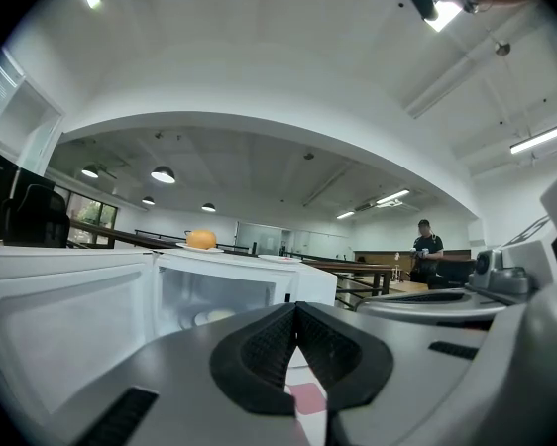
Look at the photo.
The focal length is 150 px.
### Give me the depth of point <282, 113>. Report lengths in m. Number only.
1.243

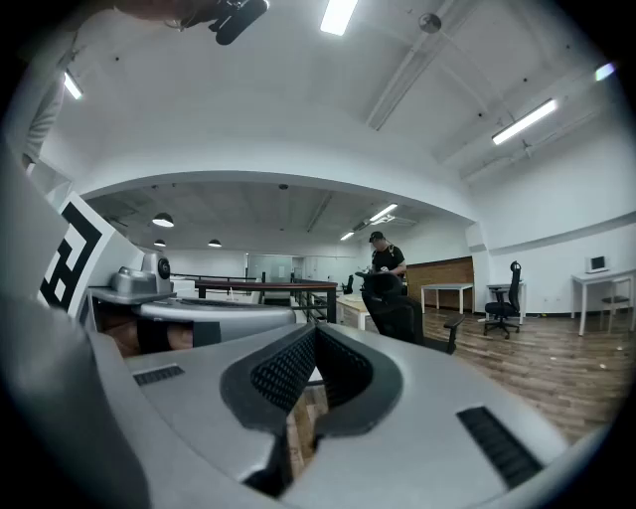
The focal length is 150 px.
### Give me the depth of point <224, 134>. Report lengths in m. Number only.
1.392

